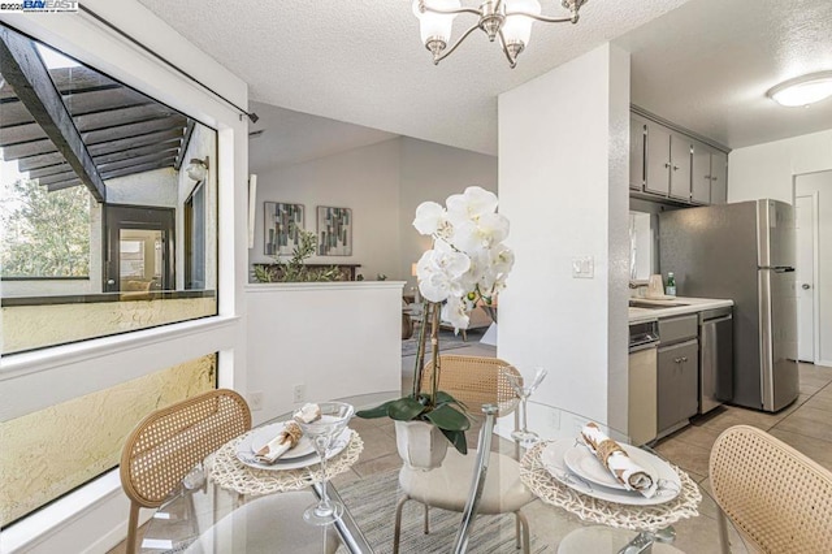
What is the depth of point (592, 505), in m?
0.812
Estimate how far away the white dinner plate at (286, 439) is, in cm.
106.7
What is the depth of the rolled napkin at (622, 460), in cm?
86.7
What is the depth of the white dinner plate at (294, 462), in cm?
98.9
